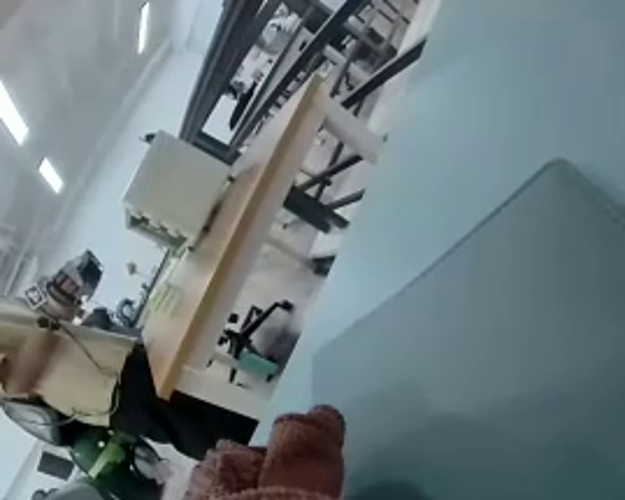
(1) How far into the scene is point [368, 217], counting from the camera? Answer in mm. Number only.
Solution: 260
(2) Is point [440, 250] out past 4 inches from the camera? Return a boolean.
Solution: True
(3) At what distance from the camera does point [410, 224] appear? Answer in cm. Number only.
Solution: 21.1
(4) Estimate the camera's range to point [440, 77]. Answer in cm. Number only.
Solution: 28.0
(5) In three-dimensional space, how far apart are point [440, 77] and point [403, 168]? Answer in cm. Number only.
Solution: 9.3
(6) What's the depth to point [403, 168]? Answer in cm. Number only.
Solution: 25.5
